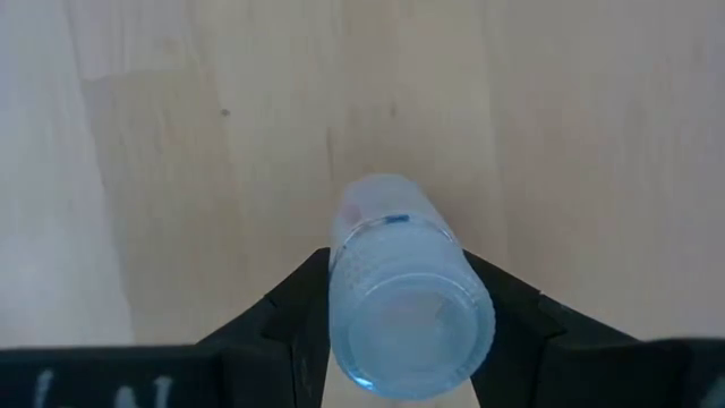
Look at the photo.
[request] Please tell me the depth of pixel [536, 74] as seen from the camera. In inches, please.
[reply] Approximately 5.1 inches
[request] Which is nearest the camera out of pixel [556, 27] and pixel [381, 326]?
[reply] Pixel [381, 326]
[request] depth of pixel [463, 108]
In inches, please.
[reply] Approximately 5.1 inches
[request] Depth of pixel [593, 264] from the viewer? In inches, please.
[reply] Approximately 5.3 inches
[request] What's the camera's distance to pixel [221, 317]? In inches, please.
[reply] Approximately 5.5 inches
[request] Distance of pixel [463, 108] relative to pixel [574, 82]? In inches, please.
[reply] Approximately 1.6 inches
